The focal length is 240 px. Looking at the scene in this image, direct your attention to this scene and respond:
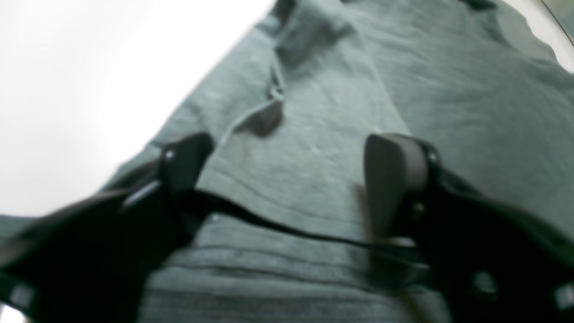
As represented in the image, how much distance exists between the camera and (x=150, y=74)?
0.133 metres

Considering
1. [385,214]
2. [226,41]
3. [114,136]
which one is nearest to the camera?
[385,214]

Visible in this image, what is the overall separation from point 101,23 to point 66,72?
0.041 m

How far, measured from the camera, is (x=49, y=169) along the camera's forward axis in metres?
0.099

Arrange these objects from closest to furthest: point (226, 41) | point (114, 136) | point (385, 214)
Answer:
point (385, 214)
point (114, 136)
point (226, 41)

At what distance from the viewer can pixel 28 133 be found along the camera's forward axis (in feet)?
0.338

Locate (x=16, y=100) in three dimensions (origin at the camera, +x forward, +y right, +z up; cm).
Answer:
(10.8, -12.5, 2.9)

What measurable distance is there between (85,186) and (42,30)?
0.326 ft

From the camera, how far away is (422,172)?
0.070m

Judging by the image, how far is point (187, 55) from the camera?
0.481 feet

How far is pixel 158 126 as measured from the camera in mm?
121

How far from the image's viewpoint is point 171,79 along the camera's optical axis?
0.136 metres

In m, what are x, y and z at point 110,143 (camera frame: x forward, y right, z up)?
(0.110, -0.083, 0.009)

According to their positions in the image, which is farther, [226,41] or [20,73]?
[226,41]

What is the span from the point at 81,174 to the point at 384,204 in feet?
0.400

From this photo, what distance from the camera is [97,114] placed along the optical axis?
0.378 ft

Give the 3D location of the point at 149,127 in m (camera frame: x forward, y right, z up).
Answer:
(0.119, -0.070, 0.018)

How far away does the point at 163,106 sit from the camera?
4.99 inches

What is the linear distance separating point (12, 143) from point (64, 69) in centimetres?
4.5

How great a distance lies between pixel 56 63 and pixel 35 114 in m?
0.032

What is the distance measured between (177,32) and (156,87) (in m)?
0.047

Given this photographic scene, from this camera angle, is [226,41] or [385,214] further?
[226,41]

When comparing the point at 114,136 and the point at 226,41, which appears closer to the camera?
the point at 114,136
